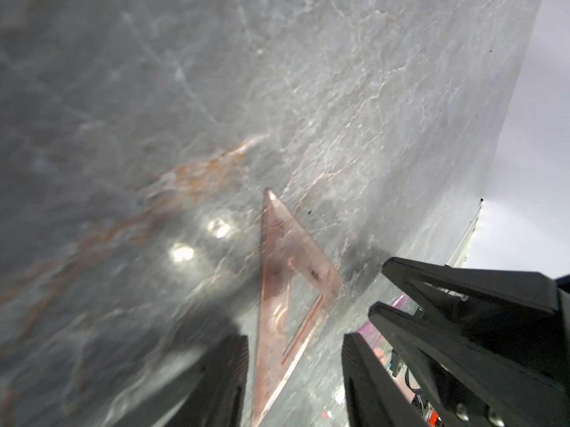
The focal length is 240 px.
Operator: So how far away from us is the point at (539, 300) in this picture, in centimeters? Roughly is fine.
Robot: Around 11 centimeters.
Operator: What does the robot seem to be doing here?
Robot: It seems to be reaching to pick up an object from the stone-patterned surface.
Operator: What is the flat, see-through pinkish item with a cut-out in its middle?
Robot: A set square (triangle ruler)
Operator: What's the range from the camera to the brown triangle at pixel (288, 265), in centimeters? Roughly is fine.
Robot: It's 10 centimeters away.
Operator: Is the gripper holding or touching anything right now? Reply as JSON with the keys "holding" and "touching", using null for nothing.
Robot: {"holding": null, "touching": null}
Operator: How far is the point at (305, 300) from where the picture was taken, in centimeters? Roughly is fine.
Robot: 12 centimeters or so.
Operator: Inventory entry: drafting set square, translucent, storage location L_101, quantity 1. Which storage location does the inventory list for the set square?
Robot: The set square is listed at storage location L_101.
